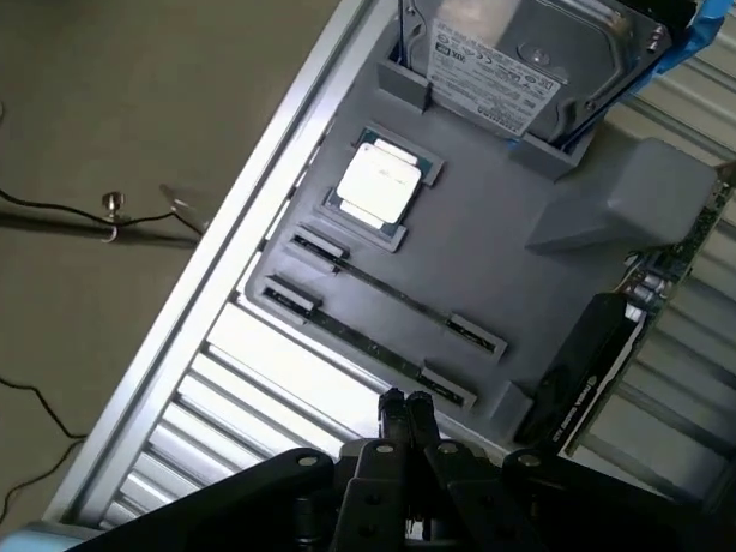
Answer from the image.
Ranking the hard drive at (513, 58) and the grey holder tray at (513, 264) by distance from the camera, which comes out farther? the grey holder tray
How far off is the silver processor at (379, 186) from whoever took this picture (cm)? 28.6 centimeters
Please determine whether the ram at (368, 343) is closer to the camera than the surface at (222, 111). yes
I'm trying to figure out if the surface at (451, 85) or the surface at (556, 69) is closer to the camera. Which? the surface at (556, 69)
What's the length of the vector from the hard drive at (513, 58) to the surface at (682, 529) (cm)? 18.1 centimeters
